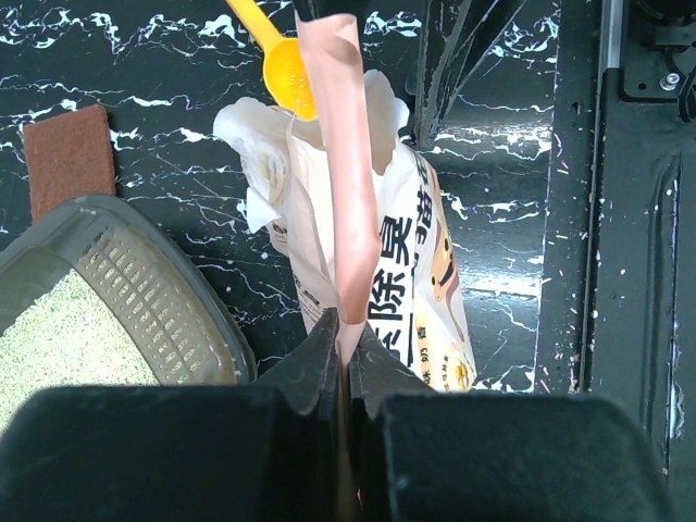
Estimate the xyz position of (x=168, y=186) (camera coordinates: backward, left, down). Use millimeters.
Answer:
(-444, 191, -82)

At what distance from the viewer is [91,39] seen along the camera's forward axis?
19.08 inches

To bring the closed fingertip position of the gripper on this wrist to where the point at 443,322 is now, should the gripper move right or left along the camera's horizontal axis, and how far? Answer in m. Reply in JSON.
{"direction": "right", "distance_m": 0.058}

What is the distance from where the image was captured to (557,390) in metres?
0.372

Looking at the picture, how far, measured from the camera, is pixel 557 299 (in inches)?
15.03

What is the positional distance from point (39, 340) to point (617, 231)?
0.558m

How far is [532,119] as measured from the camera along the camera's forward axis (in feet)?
1.281

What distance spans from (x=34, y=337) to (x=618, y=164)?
22.95 inches

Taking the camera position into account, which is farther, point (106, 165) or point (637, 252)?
point (106, 165)

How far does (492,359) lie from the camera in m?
0.370

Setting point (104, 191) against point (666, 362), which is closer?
point (666, 362)

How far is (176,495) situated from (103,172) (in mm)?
500

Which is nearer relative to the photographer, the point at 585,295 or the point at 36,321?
the point at 585,295

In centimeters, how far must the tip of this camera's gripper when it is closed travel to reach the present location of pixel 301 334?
25.9

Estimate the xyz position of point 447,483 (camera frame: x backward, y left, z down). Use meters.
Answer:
(-0.030, -0.007, 0.015)

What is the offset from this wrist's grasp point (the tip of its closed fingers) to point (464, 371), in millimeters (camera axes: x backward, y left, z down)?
(-108, -72, 45)

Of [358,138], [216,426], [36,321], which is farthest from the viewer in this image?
[36,321]

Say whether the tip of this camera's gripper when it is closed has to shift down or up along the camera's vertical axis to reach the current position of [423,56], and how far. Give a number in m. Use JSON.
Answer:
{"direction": "up", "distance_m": 0.102}

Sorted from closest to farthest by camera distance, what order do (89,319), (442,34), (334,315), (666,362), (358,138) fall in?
(358,138)
(334,315)
(442,34)
(666,362)
(89,319)

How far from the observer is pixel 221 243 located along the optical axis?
16.75 inches

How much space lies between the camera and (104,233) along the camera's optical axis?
354 mm

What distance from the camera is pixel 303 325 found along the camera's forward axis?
1.315ft

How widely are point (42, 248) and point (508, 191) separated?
1.346ft

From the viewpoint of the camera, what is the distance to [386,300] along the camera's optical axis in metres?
0.196

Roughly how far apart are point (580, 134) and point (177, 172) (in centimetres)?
40.2

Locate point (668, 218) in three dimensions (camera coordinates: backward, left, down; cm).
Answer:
(-35.8, -27.2, -4.0)

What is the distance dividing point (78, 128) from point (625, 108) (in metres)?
0.550
